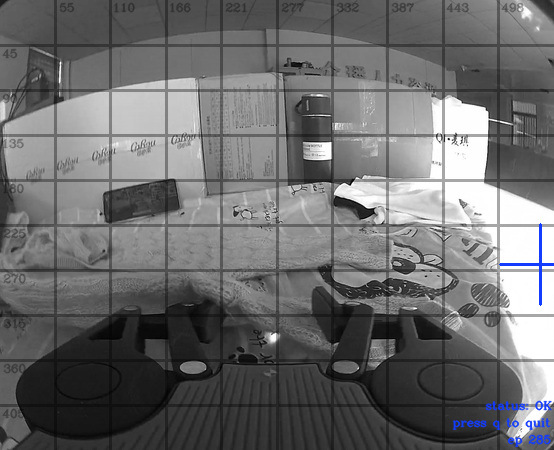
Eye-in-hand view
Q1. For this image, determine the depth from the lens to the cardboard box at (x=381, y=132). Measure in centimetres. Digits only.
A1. 58.0

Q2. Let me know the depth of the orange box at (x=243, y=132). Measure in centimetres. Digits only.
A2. 56.9

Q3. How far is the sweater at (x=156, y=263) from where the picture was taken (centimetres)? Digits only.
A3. 25.8

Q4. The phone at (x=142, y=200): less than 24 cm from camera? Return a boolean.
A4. false

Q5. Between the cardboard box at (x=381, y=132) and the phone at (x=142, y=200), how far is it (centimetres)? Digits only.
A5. 58.2

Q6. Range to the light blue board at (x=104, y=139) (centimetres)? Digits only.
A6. 42.6

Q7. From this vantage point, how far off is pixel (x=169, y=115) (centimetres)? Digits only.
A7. 47.0

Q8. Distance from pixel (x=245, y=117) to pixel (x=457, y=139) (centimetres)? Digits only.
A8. 62.9

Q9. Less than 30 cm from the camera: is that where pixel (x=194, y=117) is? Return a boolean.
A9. false

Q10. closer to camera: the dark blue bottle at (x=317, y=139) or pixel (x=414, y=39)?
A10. dark blue bottle at (x=317, y=139)

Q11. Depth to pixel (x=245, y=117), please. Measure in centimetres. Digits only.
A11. 55.7

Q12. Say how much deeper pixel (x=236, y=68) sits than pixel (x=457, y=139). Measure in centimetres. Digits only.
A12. 294.0

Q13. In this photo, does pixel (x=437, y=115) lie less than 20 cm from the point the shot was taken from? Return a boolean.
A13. false

